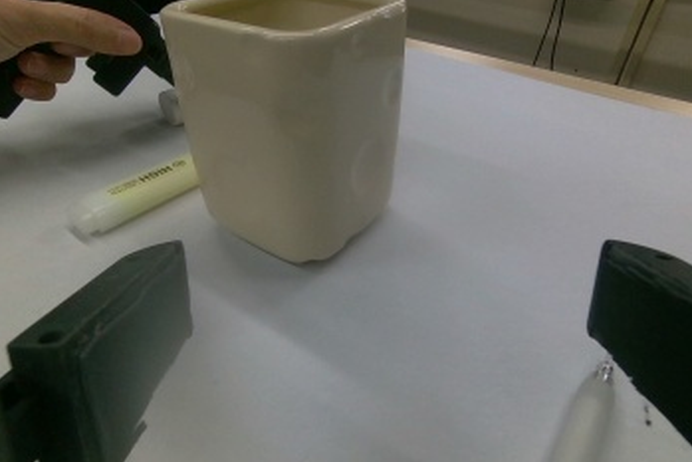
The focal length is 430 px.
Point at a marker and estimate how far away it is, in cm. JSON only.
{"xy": [129, 197], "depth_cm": 23.0}
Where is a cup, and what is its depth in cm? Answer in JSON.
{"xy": [288, 54], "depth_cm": 14.1}
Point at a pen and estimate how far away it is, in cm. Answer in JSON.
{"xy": [574, 431], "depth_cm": 14.7}
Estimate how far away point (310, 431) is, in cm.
14.7
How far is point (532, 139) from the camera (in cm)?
31.4
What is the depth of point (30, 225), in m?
0.232
